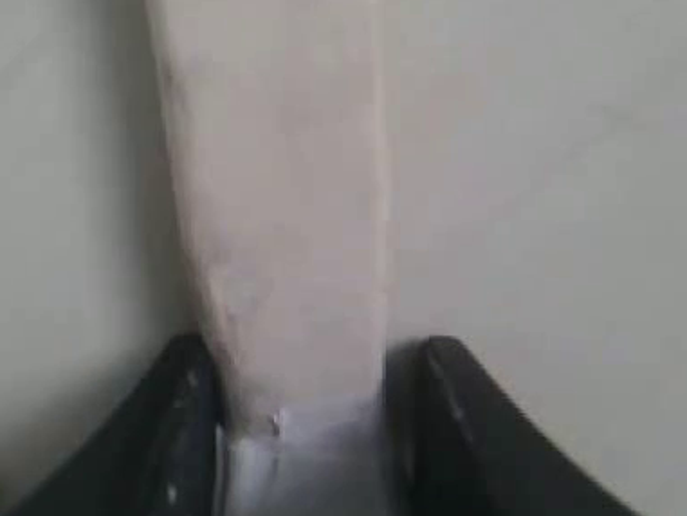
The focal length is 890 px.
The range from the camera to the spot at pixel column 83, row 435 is 13.2 centimetres.
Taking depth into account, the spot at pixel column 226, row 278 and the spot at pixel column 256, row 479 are 2.4 centimetres apart.
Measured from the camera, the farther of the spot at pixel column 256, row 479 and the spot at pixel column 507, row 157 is the spot at pixel column 507, row 157.
